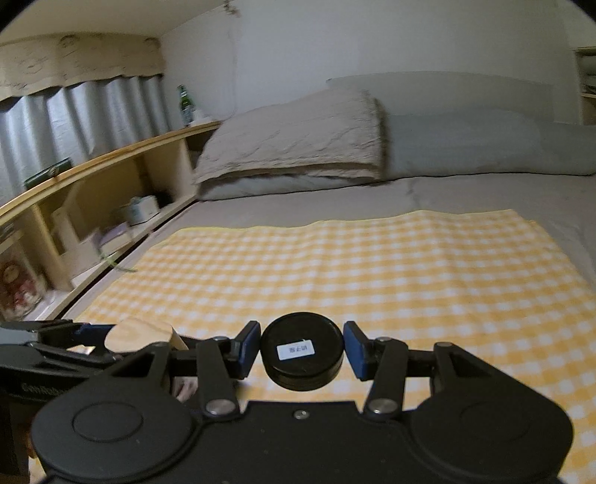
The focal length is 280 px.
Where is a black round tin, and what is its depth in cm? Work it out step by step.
Location: (303, 352)
Opposite edges: (260, 351), (342, 351)
Apparent span = 342 - 260 = 82 px
True span ~ 3.8 cm
Depth = focal length * true span / apparent span = 280 * 3.8 / 82 = 13.0 cm
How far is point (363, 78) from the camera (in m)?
1.013
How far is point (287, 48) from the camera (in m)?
1.006
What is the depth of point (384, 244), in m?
0.542
